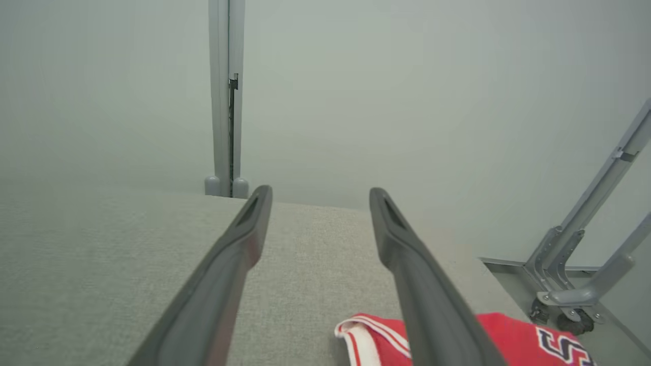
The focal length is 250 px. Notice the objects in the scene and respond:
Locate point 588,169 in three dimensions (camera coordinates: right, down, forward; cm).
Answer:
(79.3, -3.3, 71.4)

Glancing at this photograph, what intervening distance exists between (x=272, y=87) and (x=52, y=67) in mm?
477

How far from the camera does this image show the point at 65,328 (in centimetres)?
18.2

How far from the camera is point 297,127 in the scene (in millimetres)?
611

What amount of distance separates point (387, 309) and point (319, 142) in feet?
1.462

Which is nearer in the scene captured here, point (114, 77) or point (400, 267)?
point (400, 267)

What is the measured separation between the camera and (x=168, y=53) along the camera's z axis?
1.704 ft

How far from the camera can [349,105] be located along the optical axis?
59.6cm

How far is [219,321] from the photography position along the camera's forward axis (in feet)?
0.197

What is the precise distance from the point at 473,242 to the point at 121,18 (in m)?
1.089

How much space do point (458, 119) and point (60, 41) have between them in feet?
2.984

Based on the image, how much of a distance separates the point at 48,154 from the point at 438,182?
3.316ft

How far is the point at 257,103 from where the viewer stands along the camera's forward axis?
58.2cm

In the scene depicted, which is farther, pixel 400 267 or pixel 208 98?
pixel 208 98

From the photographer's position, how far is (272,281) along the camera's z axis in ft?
0.856

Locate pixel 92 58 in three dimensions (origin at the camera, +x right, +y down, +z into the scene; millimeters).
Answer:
(-491, -260, 511)

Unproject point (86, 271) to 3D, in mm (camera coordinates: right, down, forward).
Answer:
(-226, 88, 229)

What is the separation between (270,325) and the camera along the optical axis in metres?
0.219

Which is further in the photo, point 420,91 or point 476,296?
point 420,91

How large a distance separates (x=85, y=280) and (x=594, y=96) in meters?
1.059

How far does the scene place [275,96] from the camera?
1.894 feet

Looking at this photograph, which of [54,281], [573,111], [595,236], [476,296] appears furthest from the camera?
[595,236]

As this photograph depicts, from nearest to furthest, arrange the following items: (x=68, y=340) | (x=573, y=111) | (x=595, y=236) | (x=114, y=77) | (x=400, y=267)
1. (x=400, y=267)
2. (x=68, y=340)
3. (x=114, y=77)
4. (x=573, y=111)
5. (x=595, y=236)
